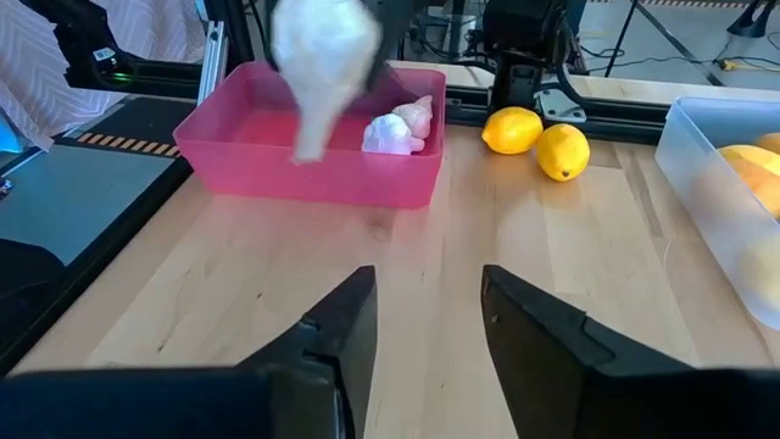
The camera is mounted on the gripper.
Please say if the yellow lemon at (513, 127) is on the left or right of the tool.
Right.
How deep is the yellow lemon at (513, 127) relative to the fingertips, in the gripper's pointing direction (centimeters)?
34.7 centimeters.
